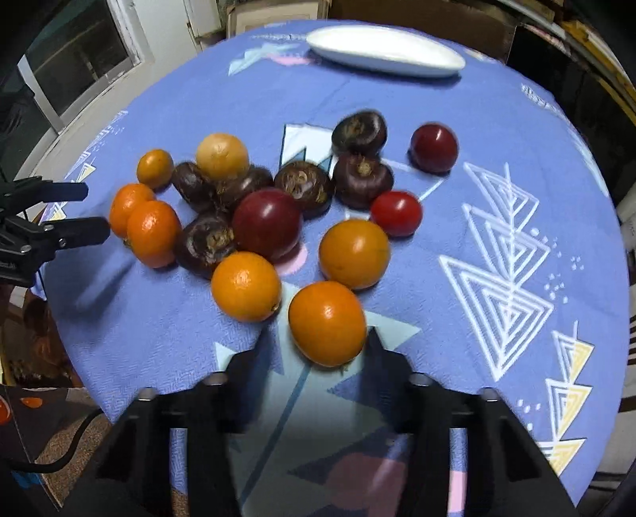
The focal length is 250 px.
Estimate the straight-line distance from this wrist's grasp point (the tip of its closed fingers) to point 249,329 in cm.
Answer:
4.0

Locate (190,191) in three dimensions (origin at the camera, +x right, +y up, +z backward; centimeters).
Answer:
(-8.3, 5.1, -13.5)

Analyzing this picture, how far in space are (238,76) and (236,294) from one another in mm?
346

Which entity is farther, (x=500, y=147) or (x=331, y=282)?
(x=500, y=147)

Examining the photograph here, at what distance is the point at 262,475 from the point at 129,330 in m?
0.127

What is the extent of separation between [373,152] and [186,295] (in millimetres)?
161

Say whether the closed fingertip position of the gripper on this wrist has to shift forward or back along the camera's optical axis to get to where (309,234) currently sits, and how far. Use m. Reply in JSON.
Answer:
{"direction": "forward", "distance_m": 0.023}

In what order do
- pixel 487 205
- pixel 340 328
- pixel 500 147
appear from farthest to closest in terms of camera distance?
1. pixel 500 147
2. pixel 487 205
3. pixel 340 328

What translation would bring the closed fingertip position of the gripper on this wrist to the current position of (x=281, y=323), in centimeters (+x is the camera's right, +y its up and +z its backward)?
(-2.2, 0.8, -0.1)

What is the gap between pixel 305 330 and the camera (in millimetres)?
102

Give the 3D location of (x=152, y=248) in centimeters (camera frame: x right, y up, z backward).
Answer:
(-10.1, 1.4, -12.3)

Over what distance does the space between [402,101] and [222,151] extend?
7.86 inches

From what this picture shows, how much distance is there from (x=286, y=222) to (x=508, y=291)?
14.8cm

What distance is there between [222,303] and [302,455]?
87 millimetres

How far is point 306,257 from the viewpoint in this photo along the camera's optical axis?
0.146 m

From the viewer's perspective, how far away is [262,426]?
0.105 meters

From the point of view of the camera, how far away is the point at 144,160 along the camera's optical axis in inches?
6.12

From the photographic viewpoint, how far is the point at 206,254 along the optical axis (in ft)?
0.419

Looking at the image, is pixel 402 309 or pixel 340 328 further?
pixel 402 309

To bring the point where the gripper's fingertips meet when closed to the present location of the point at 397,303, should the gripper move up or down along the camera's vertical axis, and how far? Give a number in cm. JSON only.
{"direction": "up", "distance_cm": 1.9}

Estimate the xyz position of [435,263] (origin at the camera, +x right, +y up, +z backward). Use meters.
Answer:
(0.071, 0.004, -0.139)

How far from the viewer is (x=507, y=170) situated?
168mm

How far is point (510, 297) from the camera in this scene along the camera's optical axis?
126 millimetres

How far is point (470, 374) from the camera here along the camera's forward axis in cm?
11.1

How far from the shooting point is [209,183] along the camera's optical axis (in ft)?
0.471

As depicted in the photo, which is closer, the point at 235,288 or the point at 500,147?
the point at 235,288

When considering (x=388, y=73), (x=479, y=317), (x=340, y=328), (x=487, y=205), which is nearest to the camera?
(x=340, y=328)
